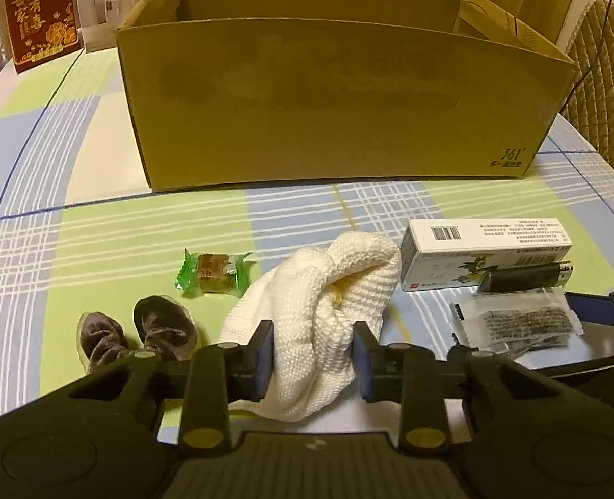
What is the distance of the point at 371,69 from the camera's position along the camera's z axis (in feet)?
0.701

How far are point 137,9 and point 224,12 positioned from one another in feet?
0.596

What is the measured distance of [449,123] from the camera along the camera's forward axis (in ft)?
0.844

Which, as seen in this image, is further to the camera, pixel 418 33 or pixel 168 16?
pixel 168 16

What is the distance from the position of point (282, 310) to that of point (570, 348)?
0.688 feet

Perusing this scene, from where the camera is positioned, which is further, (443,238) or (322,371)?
(443,238)

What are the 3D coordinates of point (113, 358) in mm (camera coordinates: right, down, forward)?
(-87, 49, 150)

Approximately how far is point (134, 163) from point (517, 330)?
30.5 cm

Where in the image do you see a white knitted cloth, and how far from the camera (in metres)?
[325, 306], 0.146 metres

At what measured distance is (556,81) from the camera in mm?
231

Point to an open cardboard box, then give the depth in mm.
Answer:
(336, 92), 225 mm

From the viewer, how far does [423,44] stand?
7.93 inches

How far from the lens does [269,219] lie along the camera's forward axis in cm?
26.5

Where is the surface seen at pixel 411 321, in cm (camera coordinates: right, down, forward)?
(6.3, 4.4, 22.1)

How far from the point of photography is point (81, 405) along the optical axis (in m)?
0.063

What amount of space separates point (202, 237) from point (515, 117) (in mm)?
256

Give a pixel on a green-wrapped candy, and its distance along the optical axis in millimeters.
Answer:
(213, 270), 217 millimeters

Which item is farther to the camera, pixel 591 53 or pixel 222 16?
pixel 591 53

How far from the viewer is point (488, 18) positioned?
31.1 centimetres

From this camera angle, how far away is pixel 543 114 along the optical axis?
0.849 ft

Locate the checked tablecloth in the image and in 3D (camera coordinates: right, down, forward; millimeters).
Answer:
(45,219), at (-202, -21, 242)
